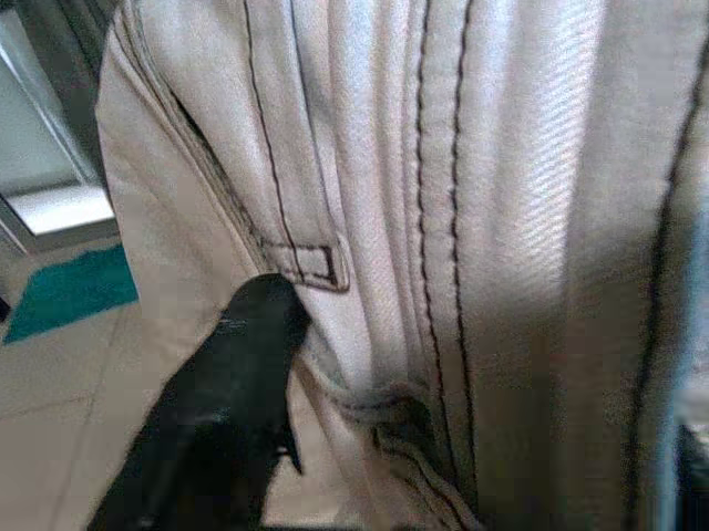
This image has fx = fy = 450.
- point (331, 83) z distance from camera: 73 mm.
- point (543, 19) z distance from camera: 56 mm.
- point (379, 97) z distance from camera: 68 mm.
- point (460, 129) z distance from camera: 62 mm.
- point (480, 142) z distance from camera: 61 mm.
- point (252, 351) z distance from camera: 70 mm.
